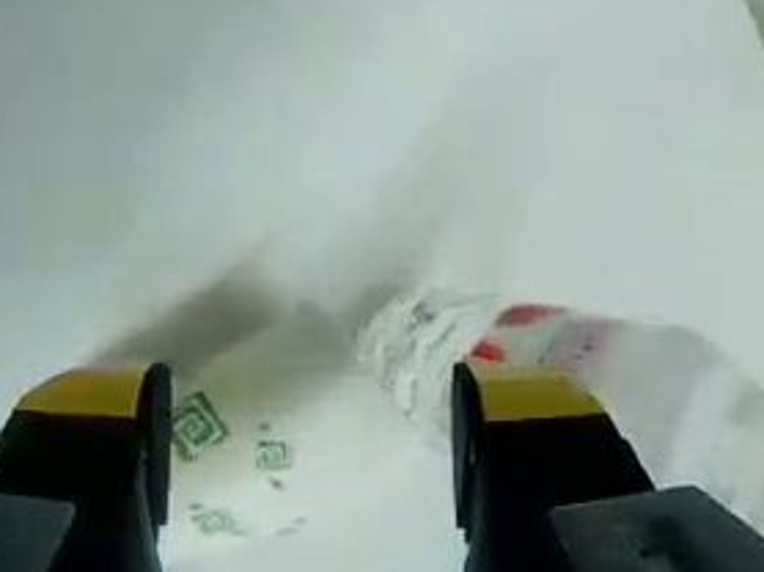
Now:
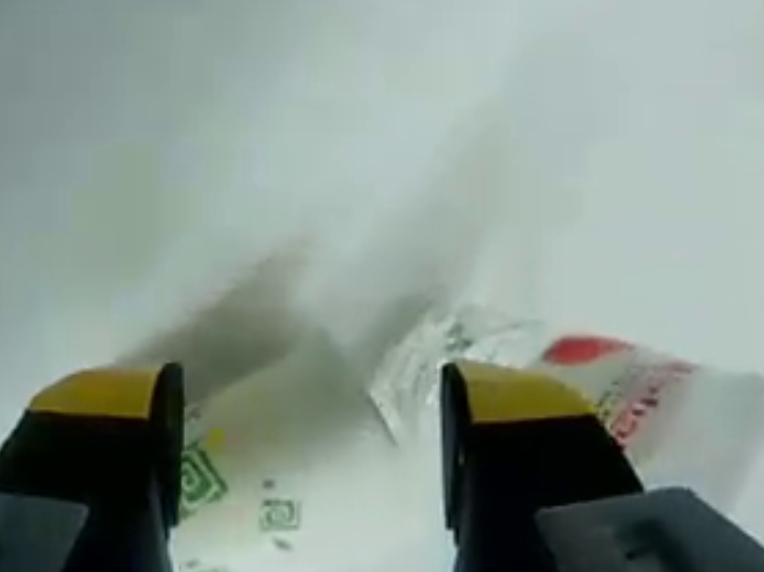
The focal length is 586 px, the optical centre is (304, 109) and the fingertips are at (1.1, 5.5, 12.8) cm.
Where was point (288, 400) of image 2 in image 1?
[278, 357]
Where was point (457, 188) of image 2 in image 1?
[425, 187]
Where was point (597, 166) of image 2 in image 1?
[550, 171]
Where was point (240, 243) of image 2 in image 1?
[219, 237]
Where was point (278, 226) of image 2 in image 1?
[259, 219]
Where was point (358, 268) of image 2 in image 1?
[330, 258]
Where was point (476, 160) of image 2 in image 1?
[442, 164]
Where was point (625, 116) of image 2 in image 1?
[576, 129]
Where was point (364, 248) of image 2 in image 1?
[336, 240]
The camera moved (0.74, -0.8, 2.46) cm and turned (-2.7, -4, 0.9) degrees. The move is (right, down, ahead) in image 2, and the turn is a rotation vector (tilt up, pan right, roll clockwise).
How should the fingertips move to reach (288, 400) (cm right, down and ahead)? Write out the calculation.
Match in image 1: (278, 357)
Lens distortion: too large to triangulate
Estimated depth ≈ 13.0 cm
Right of the camera ≈ -0.4 cm
Down from the camera ≈ 7.1 cm
From the fingertips = (right, down, depth) − fingertips = (-0.4, 7.1, 13.0) − (1.1, 5.5, 12.8) = (-1.5, 1.6, 0.2) cm
Between the fingers? maybe
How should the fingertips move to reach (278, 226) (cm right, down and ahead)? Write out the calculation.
Match in image 1: (259, 219)
Lens distortion: small
Without the rotation = (259, 219) rotated by (2.7, 4, -0.9) degrees = (302, 191)
Shift in y = 191 − 226 = -35 px
Pixels from centre = 191 − 109 = 82 px
Depth = (focal length × move down − pixels from centre × move ahead) / shift = (586 × (-0.8) − 82 × 2.46) / (-35) = (-468.8 − 201.72) / (-35) = -670.52 / (-35) = 19.2 cm
Right of the camera = (x − centre x) × depth / focal length = (278 − 304) × 19.2 / 586 = -0.9 cm
Down from the camera = (y − centre y) × depth / focal length = (226 − 109) × 19.2 / 586 = 3.8 cm
From the fingertips = (right, down, depth) − fingertips = (-0.9, 3.8, 19.2) − (1.1, 5.5, 12.8) = (-2.0, -1.7, 6.4) cm
Between the fingers? no
